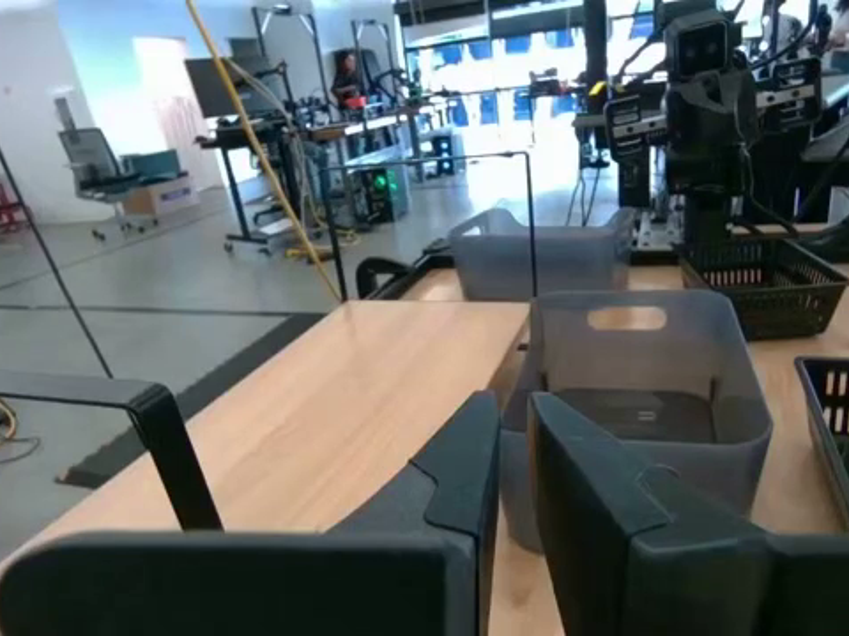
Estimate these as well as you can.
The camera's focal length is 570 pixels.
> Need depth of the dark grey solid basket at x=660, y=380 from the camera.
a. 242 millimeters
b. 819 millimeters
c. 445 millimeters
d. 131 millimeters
c
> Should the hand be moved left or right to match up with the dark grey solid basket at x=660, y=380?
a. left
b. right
b
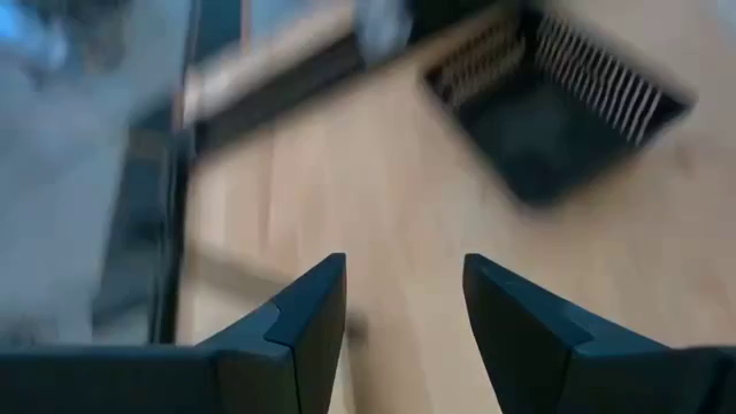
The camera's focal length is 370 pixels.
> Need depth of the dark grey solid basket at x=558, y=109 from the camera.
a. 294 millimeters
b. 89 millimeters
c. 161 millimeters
a
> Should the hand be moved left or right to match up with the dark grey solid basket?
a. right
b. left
a
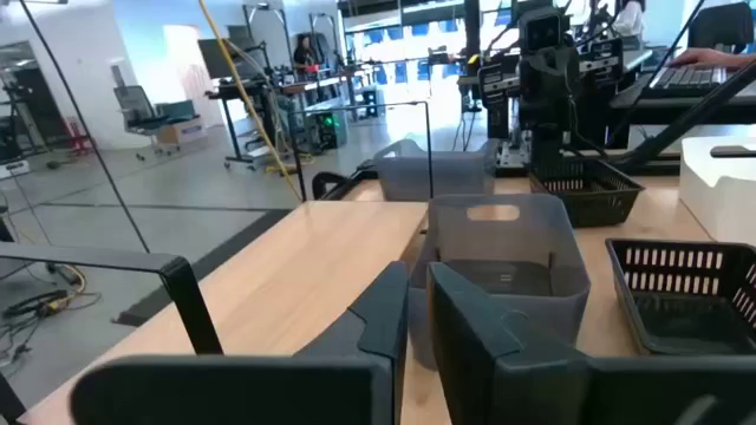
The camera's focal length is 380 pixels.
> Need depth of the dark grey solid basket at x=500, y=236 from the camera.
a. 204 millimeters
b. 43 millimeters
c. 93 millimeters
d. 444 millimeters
d
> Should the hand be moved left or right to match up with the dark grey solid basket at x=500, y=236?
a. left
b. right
b
